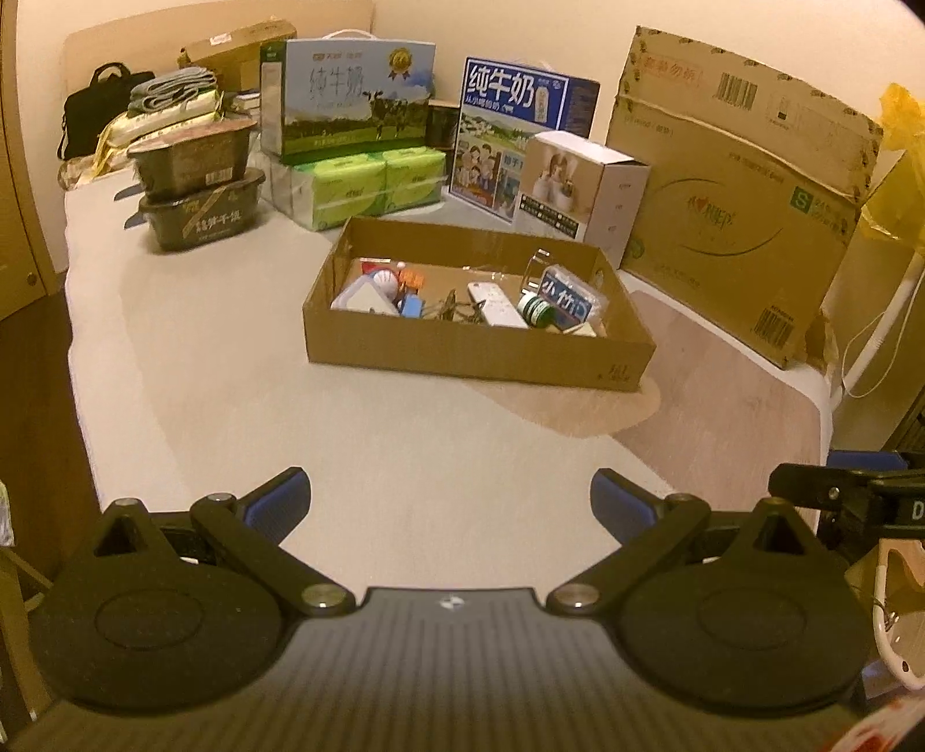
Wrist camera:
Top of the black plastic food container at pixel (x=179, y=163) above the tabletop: 16.8 cm
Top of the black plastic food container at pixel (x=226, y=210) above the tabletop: 7.2 cm
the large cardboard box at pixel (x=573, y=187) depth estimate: 51.7 cm
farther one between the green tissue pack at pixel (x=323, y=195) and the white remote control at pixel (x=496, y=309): The green tissue pack
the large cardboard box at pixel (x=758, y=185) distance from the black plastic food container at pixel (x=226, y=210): 76.1 cm
